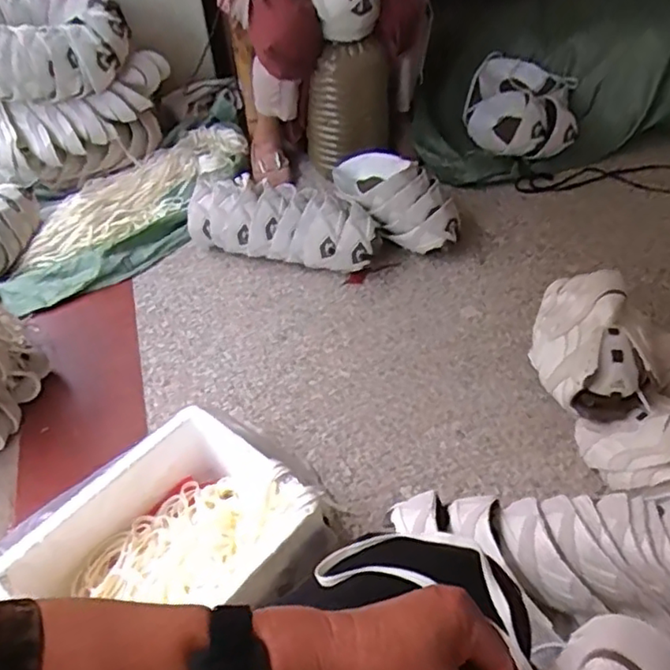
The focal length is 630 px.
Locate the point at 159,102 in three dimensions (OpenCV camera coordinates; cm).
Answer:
(-45.9, -60.6, 164.3)

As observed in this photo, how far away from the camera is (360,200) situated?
1264 mm

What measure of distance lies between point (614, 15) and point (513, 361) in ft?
3.149

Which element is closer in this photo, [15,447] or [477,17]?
[15,447]

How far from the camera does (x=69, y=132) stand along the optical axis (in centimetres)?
146.4

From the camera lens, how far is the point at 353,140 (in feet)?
4.862

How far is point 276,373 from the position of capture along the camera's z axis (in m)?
1.135

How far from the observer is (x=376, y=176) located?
52.49 inches

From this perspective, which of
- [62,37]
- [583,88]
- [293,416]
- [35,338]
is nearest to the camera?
[293,416]

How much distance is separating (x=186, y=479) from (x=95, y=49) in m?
0.988

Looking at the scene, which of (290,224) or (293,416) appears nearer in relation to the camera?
(293,416)

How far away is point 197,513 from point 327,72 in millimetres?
937

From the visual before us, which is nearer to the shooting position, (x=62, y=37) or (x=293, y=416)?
(x=293, y=416)

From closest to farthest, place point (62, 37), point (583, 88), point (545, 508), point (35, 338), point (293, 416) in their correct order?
point (545, 508) < point (293, 416) < point (35, 338) < point (62, 37) < point (583, 88)

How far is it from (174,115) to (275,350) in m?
0.865

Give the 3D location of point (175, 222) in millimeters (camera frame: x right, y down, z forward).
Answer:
(-359, -254, 1414)

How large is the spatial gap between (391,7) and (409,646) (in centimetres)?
121.8

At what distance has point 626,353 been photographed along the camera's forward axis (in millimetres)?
875

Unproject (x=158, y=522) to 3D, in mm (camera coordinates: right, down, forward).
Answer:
(-247, 262, 866)

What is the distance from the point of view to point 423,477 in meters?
0.970

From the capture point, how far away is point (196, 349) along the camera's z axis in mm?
1193

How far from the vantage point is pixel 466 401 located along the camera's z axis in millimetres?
1064

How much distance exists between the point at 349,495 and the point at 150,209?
0.872 m
